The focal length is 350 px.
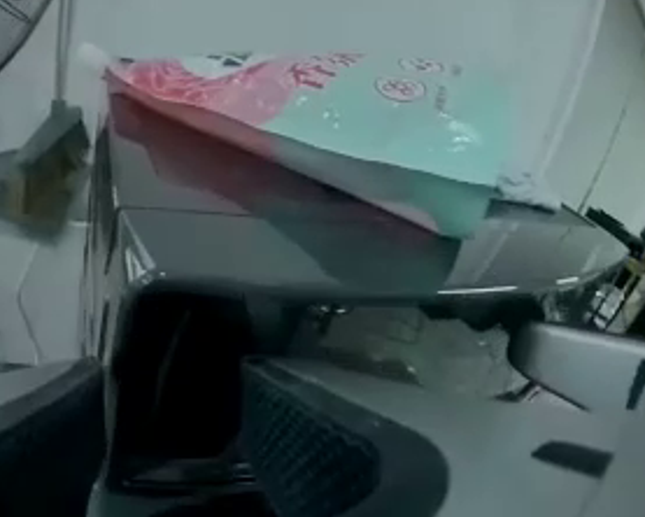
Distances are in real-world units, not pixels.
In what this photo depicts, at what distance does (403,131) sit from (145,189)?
0.108 m

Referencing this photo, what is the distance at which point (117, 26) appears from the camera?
0.522m

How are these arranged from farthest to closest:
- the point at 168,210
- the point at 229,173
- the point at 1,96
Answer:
1. the point at 1,96
2. the point at 229,173
3. the point at 168,210

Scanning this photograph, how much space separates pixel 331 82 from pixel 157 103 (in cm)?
10.3

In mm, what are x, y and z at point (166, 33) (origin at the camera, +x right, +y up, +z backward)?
(-290, 471, -588)

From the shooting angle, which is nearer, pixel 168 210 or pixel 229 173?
pixel 168 210

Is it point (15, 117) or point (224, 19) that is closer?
point (15, 117)

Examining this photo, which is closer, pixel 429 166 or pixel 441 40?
pixel 429 166

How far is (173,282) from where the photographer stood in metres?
0.088

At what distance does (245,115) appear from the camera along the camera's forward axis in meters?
0.161

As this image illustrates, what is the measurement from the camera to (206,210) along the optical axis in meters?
0.113

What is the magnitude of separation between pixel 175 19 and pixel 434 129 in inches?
27.42

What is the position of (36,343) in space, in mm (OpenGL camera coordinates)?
(-653, -242, -656)

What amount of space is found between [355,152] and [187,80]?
107mm

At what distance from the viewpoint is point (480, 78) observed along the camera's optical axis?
0.574 ft

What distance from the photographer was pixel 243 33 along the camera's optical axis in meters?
0.682

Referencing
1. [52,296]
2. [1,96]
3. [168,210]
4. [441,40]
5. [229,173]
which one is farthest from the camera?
[441,40]

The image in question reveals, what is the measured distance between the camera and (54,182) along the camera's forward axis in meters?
0.512

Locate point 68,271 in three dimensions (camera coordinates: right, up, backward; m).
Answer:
(-0.491, -0.044, -0.579)

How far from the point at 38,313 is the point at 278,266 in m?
0.785

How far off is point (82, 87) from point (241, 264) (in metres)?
0.707

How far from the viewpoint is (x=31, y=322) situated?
2.009 ft

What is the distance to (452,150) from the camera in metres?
0.145
